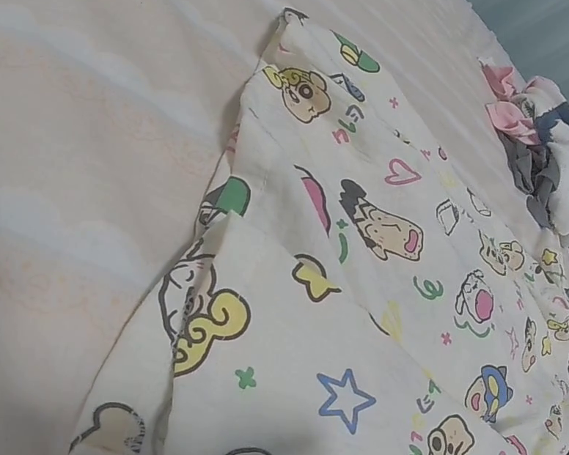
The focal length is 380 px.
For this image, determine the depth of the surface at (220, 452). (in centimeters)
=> 11 cm
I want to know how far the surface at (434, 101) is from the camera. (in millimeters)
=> 389 mm
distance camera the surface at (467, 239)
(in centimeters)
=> 27 cm
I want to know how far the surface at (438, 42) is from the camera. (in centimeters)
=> 52 cm
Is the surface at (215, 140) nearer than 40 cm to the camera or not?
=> yes
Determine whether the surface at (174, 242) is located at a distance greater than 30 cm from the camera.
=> no
